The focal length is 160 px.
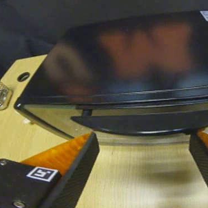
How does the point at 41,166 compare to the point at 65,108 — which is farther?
the point at 65,108

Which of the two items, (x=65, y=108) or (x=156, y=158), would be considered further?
(x=156, y=158)

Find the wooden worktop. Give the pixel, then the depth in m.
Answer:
(137, 189), 0.256 m

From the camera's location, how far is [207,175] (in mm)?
84

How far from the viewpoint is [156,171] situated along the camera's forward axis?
267 millimetres

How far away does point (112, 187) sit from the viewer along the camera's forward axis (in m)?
0.270

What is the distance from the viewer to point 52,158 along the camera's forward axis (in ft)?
0.360

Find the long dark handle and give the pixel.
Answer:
[156,120]

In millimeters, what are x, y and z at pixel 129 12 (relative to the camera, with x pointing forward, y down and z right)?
(497, -346, 94)

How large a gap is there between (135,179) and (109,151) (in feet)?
0.293

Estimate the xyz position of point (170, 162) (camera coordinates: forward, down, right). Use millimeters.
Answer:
(269, 132, 130)

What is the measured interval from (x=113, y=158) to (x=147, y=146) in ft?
0.253

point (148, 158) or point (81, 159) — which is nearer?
point (81, 159)

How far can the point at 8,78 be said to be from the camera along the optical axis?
1.871 ft

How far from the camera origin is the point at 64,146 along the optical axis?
0.435 ft

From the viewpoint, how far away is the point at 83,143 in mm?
139

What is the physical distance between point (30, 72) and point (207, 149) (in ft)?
1.993

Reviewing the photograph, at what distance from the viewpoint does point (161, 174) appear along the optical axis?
26.1 cm
